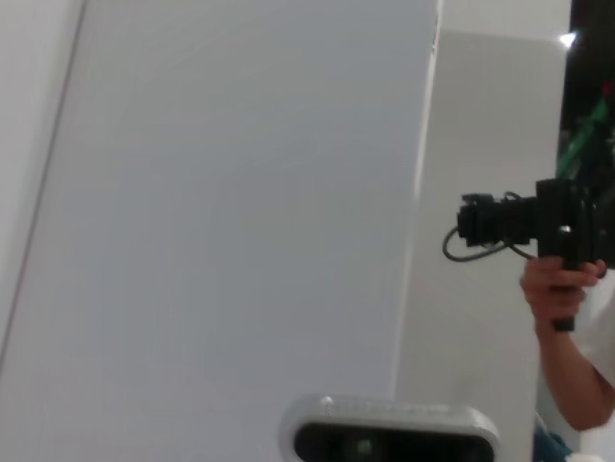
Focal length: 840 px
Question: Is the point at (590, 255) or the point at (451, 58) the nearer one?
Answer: The point at (590, 255) is closest.

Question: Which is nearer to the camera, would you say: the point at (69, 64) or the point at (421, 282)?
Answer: The point at (69, 64) is the nearer one.

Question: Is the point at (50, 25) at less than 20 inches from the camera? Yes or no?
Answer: no

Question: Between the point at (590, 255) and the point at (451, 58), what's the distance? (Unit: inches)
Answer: Straight line: 45.6 inches.

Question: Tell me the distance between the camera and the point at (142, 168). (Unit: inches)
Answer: Maybe 34.7 inches.

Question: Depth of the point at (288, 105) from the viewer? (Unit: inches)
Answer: 35.2 inches.

